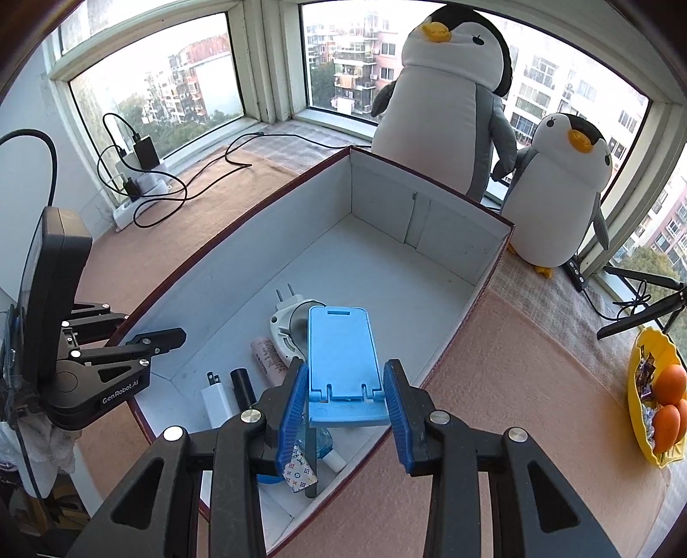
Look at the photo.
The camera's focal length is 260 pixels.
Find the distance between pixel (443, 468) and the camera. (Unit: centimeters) 5.5
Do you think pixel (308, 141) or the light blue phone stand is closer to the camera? light blue phone stand
